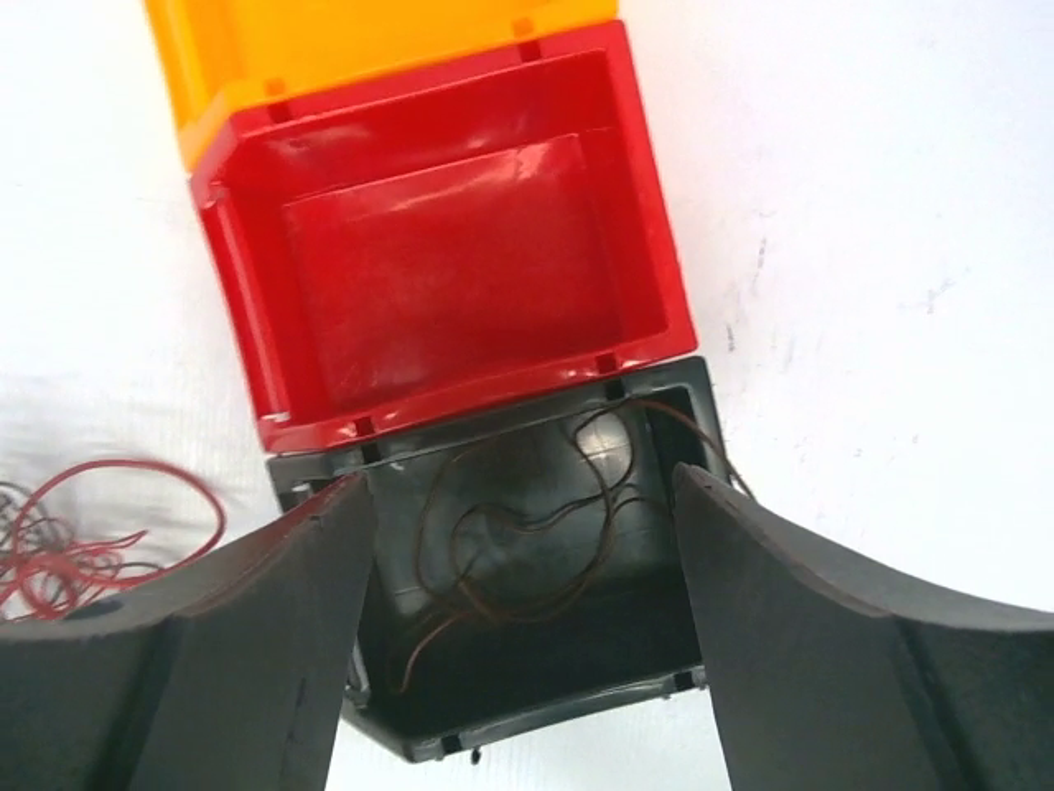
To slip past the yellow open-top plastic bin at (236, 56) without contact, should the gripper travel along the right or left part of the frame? right
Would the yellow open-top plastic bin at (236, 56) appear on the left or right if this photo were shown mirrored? right
